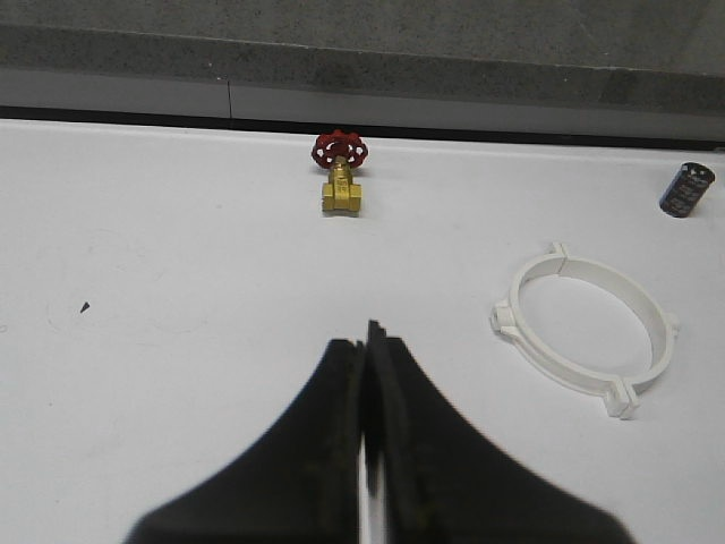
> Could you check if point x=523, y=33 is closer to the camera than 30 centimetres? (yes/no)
no
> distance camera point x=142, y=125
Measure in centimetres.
~56.3 centimetres
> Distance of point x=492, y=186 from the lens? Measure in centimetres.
~54.8 centimetres
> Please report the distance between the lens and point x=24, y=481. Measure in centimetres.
~31.4 centimetres
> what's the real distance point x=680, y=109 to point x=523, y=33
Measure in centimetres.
~18.0 centimetres
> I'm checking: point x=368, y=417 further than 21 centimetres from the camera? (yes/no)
no
